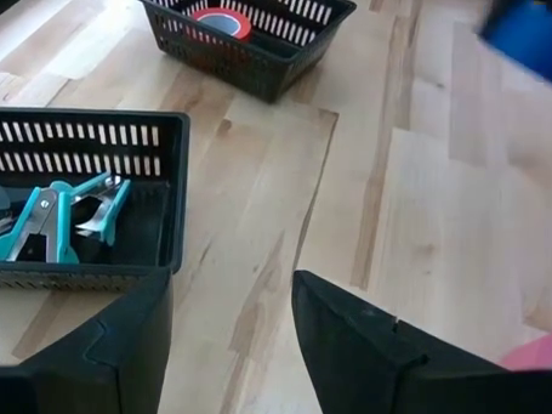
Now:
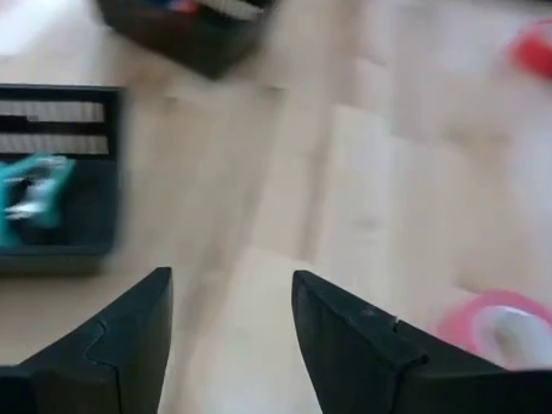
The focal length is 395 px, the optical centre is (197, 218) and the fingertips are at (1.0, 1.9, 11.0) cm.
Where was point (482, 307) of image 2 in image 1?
[549, 346]
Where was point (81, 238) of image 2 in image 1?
[138, 256]
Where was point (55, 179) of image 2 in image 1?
[113, 198]
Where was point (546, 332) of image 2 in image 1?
out of view
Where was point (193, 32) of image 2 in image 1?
[249, 57]
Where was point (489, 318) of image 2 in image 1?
out of view
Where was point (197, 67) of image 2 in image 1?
[253, 92]
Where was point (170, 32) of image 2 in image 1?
[226, 57]
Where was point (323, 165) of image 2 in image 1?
[379, 189]
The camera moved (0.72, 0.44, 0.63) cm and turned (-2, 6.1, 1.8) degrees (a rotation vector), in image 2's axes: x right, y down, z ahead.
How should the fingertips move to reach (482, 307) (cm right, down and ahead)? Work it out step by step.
Same point in image 1: (549, 346)
Lens distortion: small
With the camera's turn undone = (549, 346) rotated by (2, -6.1, -1.8) degrees = (480, 312)
Shift in y = 312 − 307 = 5 px, too small to triangulate
Depth by eye ≈ 20.9 cm
Right of the camera ≈ 15.3 cm
Down from the camera ≈ 4.8 cm
From the fingertips = (right, down, depth) − fingertips = (15.3, 4.8, 20.9) − (1.0, 1.9, 11.0) = (14.3, 2.9, 9.9) cm
Is that point where the fingertips would close? no
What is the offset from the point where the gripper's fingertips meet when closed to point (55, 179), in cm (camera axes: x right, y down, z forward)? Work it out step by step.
Same point in image 1: (113, 198)
Lens distortion: small, but the parallax is too slight for a reliable depth
Depth by eye ≈ 24.1 cm
Right of the camera = (x − centre x) × depth / focal length = (55 − 197) × 24.1 / 395 = -8.7 cm
Down from the camera = (y − centre y) × depth / focal length = (179 − 218) × 24.1 / 395 = -2.4 cm
From the fingertips = (right, down, depth) − fingertips = (-8.7, -2.4, 24.1) − (1.0, 1.9, 11.0) = (-9.7, -4.3, 13.1) cm
Is that point where the fingertips would close? no
